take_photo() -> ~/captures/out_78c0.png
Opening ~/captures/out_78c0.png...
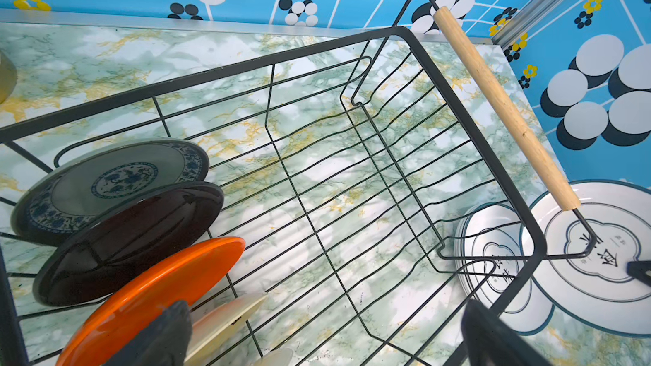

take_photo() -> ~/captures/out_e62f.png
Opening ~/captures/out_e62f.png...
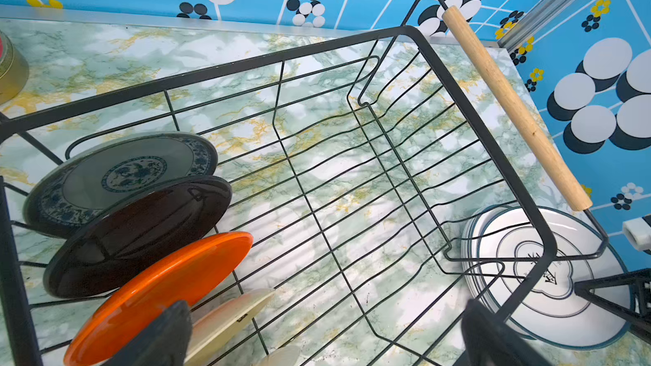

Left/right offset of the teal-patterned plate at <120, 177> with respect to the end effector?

left 0.188 m

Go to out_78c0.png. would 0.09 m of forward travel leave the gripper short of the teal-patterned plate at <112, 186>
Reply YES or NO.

YES

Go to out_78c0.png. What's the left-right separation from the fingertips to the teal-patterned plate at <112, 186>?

left 0.198 m

